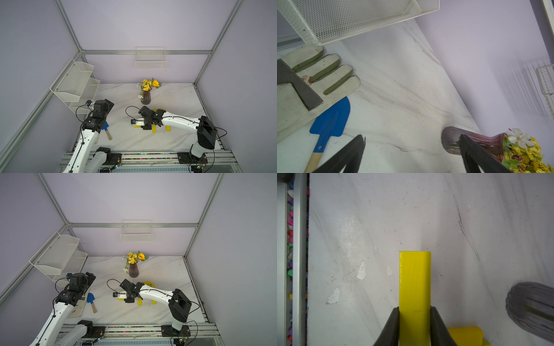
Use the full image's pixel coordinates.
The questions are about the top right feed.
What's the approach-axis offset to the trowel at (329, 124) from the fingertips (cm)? Roughly 10.6 cm.
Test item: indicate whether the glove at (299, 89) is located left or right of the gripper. Left.
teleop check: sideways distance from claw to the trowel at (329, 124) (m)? 0.202 m to the left.
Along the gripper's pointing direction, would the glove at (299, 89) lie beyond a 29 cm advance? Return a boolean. False
